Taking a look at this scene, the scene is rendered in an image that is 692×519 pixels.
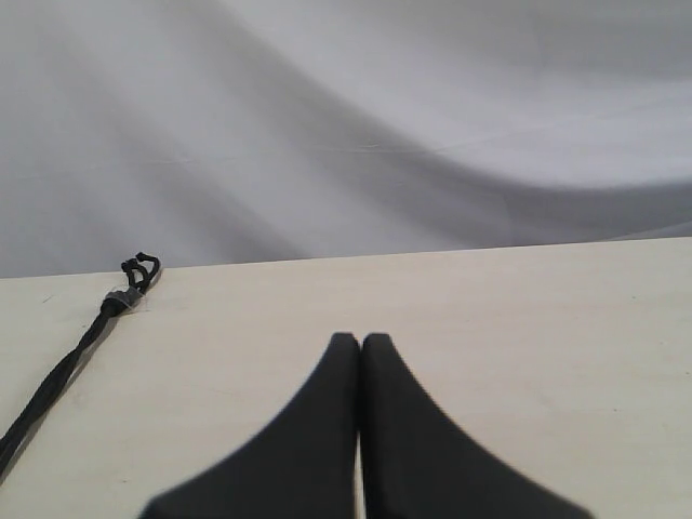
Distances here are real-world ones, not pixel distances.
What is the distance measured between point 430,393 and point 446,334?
0.084m

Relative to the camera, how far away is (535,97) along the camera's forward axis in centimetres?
76.5

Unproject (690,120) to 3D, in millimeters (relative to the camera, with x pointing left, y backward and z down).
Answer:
(-488, -760, -167)

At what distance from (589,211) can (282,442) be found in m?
0.852

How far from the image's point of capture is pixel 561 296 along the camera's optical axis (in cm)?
54.1

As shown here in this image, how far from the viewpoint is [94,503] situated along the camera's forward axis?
1.189 ft

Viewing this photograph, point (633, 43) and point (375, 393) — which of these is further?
point (633, 43)

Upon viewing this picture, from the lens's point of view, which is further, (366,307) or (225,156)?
(225,156)

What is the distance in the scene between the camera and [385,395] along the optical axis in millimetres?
88

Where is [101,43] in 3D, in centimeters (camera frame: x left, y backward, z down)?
(34.3, -75.8, -27.4)

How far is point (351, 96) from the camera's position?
30.49 inches

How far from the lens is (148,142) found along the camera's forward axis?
81.8 cm

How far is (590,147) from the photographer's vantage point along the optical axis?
2.584ft

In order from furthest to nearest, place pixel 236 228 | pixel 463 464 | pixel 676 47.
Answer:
pixel 236 228 > pixel 676 47 > pixel 463 464

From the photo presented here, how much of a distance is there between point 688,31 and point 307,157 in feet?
1.795

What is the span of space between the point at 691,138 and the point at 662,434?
56.3cm

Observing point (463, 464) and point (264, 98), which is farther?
point (264, 98)

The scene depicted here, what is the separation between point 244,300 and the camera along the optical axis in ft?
1.981

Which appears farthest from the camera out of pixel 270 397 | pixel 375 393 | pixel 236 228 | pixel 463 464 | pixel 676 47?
pixel 236 228

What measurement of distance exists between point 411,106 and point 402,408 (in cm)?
73.2

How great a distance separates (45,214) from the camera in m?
0.878

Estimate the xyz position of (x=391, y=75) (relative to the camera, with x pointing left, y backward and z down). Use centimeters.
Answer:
(-6.7, -76.0, -23.2)
